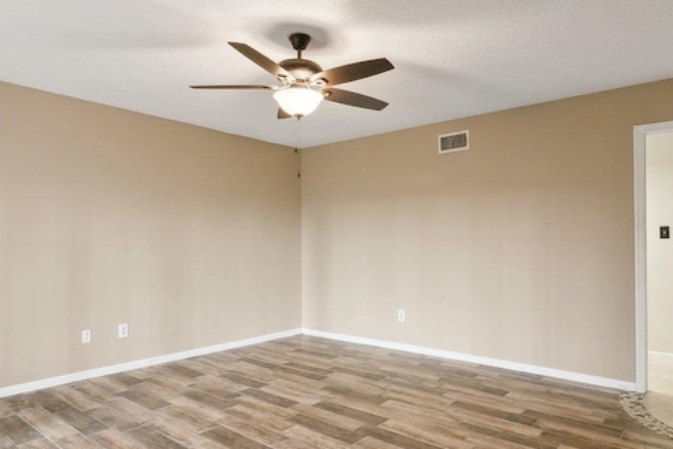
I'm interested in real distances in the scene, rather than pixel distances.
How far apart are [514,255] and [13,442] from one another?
3978 mm

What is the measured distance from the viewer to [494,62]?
3099mm

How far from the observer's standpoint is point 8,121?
12.3 feet

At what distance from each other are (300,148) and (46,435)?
4.12 metres

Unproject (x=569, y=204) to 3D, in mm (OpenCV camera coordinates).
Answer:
(2040, -175, 3794)

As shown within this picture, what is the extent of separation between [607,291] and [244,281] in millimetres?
3763

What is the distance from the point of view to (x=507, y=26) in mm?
2585

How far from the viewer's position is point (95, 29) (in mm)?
2764

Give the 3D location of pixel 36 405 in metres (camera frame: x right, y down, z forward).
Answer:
(-2.20, 1.33, 3.44)

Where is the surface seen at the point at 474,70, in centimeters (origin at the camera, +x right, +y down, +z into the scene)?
(102, -113, 326)

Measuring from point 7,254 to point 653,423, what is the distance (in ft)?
16.0

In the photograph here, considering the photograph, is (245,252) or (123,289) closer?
(123,289)

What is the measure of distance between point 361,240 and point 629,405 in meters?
3.16

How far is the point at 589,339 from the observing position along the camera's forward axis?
3.64 m

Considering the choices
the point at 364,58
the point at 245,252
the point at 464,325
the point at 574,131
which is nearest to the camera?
the point at 364,58

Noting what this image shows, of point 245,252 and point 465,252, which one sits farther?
point 245,252

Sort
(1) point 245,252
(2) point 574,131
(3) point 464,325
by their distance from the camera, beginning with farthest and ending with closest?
(1) point 245,252 → (3) point 464,325 → (2) point 574,131

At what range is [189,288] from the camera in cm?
482

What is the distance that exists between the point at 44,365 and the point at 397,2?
388 cm

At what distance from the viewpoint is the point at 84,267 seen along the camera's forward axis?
162 inches

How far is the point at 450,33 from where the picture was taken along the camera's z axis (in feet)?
8.85

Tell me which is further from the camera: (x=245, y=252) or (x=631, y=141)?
(x=245, y=252)

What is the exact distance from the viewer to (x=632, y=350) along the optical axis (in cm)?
341
